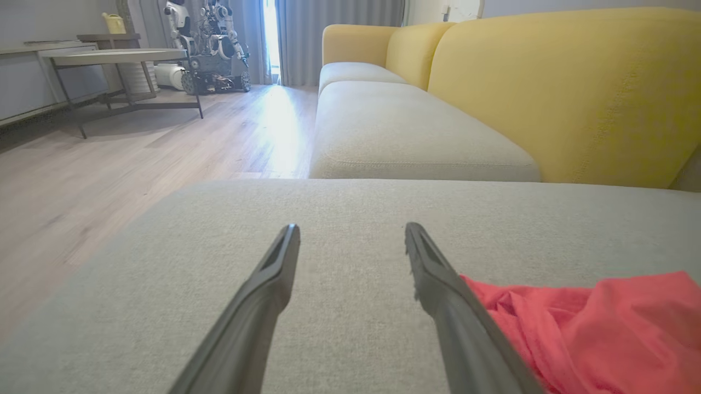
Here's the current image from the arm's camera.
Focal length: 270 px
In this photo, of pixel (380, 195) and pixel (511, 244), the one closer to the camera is pixel (511, 244).
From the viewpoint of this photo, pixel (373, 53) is 8.4 ft away.
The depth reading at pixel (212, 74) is 9.3 ft.
